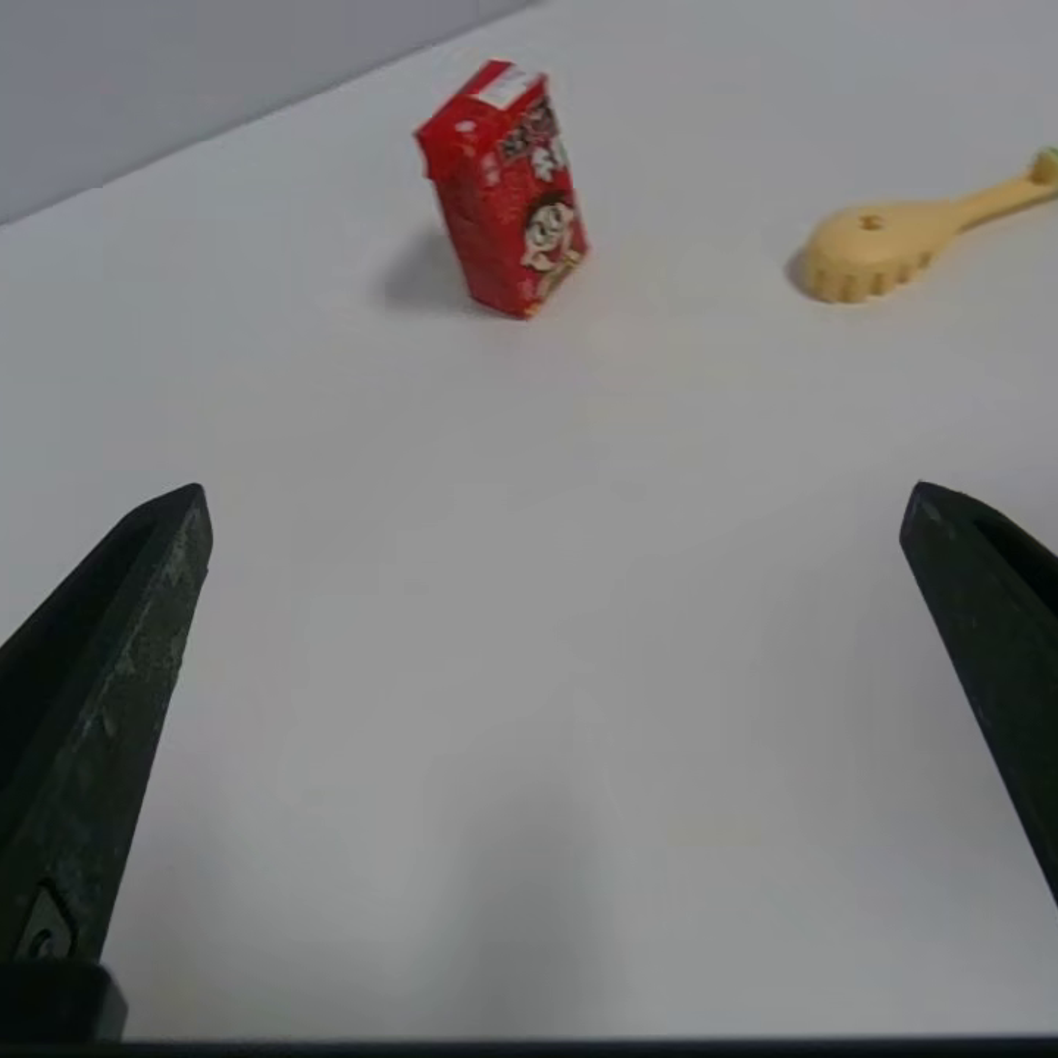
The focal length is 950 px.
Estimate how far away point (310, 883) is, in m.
0.291
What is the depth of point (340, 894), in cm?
28.6
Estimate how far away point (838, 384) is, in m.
0.333
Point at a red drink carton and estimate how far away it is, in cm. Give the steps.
Pixel: (488, 137)
Edge pixels: (473, 78), (536, 311)
Apparent span = √((536 − 473)² + (311 − 78)²) = 241 px
True span ≈ 9.1 cm
Distance from the camera = focal length × true span ÷ apparent span = 950 × 9.1 ÷ 241 = 35.9 cm
